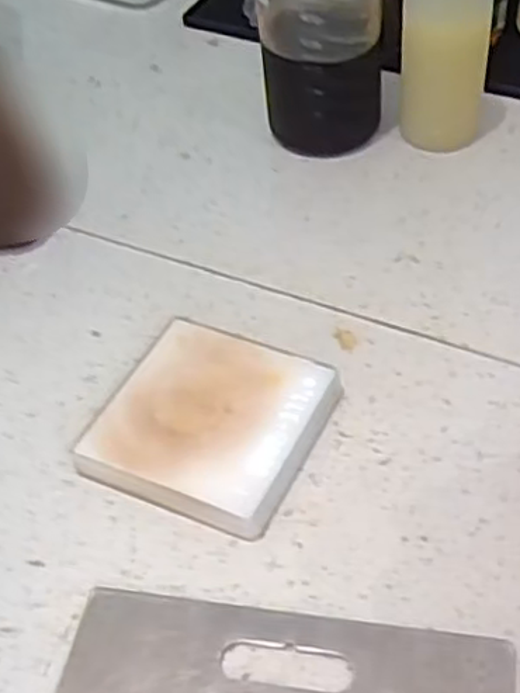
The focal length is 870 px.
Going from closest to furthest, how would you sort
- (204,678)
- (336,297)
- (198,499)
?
(204,678)
(198,499)
(336,297)

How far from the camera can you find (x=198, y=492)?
49.2 cm

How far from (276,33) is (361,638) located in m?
0.434

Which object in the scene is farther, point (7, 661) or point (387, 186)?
point (387, 186)

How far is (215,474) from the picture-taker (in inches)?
19.62

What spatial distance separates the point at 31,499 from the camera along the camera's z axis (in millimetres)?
521

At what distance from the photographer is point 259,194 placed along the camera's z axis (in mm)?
689

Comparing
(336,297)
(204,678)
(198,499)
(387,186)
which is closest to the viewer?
(204,678)

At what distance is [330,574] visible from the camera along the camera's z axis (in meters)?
0.472

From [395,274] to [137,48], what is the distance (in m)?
0.371

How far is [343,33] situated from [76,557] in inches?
16.05

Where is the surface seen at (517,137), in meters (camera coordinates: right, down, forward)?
(0.215, -0.174, 0.712)

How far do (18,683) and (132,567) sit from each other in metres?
0.081

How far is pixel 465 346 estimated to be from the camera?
570 mm

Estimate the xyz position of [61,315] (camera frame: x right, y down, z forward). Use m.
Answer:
(-0.136, -0.020, 0.619)

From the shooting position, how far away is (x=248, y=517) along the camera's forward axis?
0.480 m

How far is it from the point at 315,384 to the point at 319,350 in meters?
0.048

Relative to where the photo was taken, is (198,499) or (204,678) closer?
(204,678)

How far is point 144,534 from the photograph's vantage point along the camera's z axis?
1.642ft

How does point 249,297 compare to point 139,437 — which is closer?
point 139,437

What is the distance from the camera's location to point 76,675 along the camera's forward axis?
44.1 centimetres

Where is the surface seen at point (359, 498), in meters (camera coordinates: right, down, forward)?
(0.059, 0.090, 0.503)

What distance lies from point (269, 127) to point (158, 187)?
10.3 centimetres
